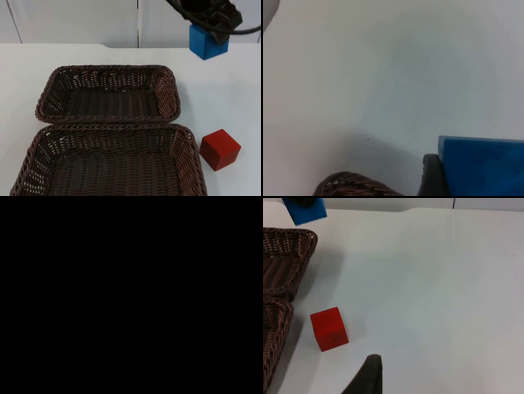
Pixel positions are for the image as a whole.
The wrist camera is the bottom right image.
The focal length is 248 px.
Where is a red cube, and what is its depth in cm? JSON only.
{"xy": [329, 329], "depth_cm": 40.1}
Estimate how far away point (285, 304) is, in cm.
41.5
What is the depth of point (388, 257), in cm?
58.8
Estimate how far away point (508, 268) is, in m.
0.55
